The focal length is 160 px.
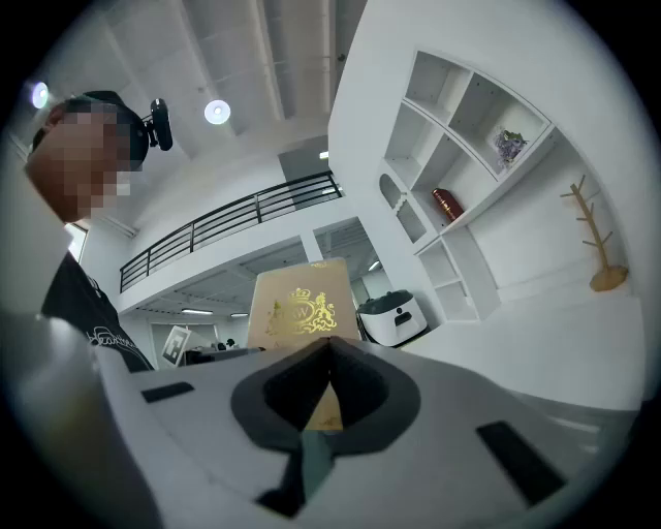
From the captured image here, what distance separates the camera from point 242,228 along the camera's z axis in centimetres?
265.3

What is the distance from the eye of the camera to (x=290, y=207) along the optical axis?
2793mm

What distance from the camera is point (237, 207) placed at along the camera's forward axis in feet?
9.080

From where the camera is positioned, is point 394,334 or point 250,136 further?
point 250,136

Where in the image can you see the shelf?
[485,195]

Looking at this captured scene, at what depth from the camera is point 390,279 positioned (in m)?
2.030

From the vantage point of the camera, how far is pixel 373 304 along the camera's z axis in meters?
1.357

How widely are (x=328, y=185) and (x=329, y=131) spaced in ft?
3.200

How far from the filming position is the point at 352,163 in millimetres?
1877

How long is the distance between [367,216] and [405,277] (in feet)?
3.234

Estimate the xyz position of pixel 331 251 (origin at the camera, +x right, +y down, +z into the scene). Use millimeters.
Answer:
(6, -252, 3585)

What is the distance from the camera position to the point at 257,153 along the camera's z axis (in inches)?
118.90

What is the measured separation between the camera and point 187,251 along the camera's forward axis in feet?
8.156

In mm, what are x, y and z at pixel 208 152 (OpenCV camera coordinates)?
(-3153, -2834, 2890)

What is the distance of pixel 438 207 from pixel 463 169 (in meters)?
0.258

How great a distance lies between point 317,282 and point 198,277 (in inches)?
123.45

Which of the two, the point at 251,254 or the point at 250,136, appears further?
the point at 250,136

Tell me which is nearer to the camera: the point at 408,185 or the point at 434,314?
the point at 408,185
